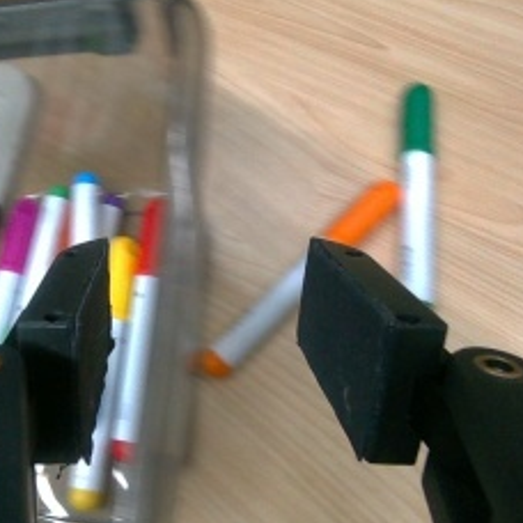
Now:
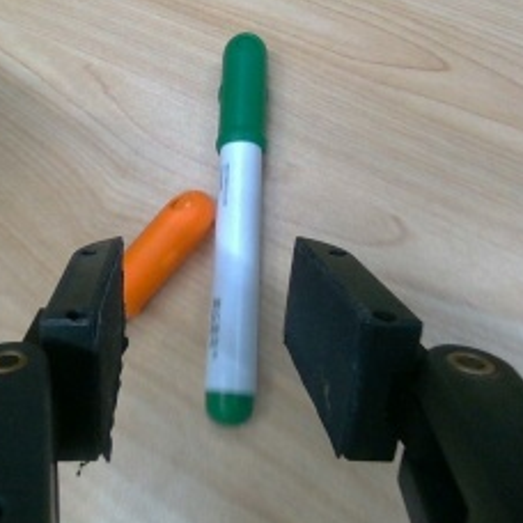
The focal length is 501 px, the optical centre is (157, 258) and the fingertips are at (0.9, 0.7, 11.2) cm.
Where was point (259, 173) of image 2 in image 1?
[432, 172]
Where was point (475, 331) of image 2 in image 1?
out of view
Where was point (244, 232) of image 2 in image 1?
[424, 208]
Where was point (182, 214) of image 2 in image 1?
[381, 194]
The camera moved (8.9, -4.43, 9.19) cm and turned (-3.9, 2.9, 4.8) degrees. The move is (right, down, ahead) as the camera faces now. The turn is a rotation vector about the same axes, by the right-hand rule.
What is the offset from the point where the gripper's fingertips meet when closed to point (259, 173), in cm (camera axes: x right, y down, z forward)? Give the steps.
Match in image 1: (432, 172)
Lens distortion: small
With the camera's turn undone = (432, 172) rotated by (3.9, -2.9, -4.8) degrees = (394, 118)
Parallax in x = 394 - 259 = 135 px
Pixels from centre = 394 - 157 = 237 px
Depth = (focal length * move right - pixels from centre * move ahead) / parallax = (501 * 8.9 - 237 * 9.19) / 135 = (4458.9 - 2178.03) / 135 = 2280.87 / 135 = 16.9 cm
Right of the camera = (x - centre x) * depth / focal length = (259 - 157) * 16.9 / 501 = 3.4 cm
Down from the camera = (y - centre y) * depth / focal length = (173 - 258) * 16.9 / 501 = -2.9 cm
Offset = (right, down, depth) - fingertips = (3.4, -2.9, 16.9) - (0.9, 0.7, 11.2) = (2.5, -3.6, 5.7) cm
Is that point where the fingertips would close? no
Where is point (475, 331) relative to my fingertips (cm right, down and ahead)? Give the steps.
Match in image 1: out of view, so can't triangulate
Depth by eye ≈ 14.7 cm
Right of the camera = (x - centre x) * depth / focal length = (475 - 157) * 14.7 / 501 = 9.3 cm
Down from the camera = (y - centre y) * depth / focal length = (331 - 258) * 14.7 / 501 = 2.1 cm
Offset = (right, down, depth) - fingertips = (9.3, 2.1, 14.7) - (0.9, 0.7, 11.2) = (8.4, 1.4, 3.5) cm
Is that point where the fingertips would close? no
